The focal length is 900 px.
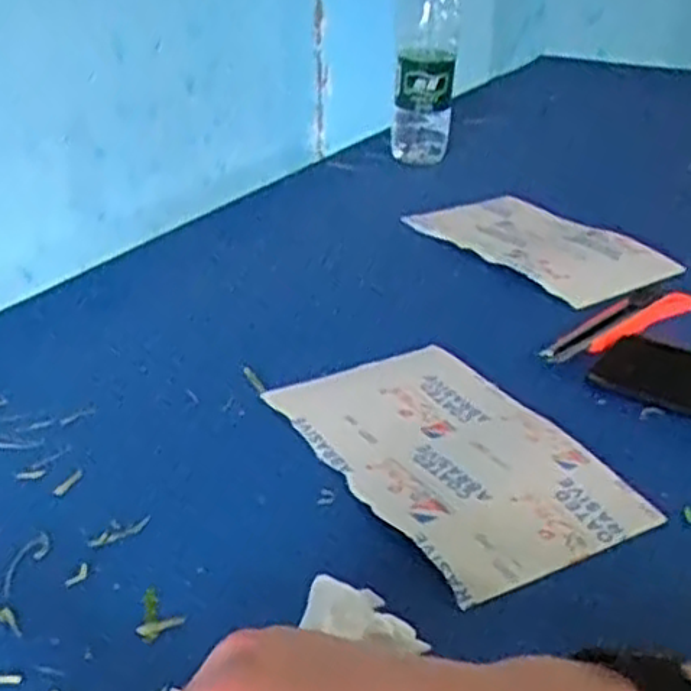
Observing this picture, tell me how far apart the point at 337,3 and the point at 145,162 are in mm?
720

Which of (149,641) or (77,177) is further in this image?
(77,177)

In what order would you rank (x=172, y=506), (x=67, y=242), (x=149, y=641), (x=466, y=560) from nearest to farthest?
(x=149, y=641) < (x=466, y=560) < (x=172, y=506) < (x=67, y=242)

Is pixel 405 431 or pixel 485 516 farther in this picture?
pixel 405 431

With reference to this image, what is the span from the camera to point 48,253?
69.73 inches

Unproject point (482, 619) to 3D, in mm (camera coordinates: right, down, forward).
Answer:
(67, 133, 435)

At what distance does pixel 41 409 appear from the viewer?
59.7cm

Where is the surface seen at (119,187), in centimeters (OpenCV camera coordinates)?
(-47.4, -33.1, 192.5)

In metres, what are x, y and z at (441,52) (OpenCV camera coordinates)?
(0.105, -0.318, 0.995)

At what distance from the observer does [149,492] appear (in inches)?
20.43

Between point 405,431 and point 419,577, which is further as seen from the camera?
point 405,431

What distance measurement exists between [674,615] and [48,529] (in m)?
0.337

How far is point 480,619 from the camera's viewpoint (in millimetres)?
435

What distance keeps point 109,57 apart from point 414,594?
63.82 inches

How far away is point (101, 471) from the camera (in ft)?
1.760

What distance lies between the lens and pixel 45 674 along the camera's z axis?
40.2cm

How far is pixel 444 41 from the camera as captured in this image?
3.294 ft

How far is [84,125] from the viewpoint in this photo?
71.80 inches

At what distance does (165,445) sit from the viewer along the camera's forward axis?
0.562m

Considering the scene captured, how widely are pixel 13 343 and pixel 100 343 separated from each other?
2.50 inches

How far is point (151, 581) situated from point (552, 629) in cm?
20.2

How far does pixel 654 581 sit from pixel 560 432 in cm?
11.7

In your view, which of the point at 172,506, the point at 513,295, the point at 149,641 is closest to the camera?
the point at 149,641
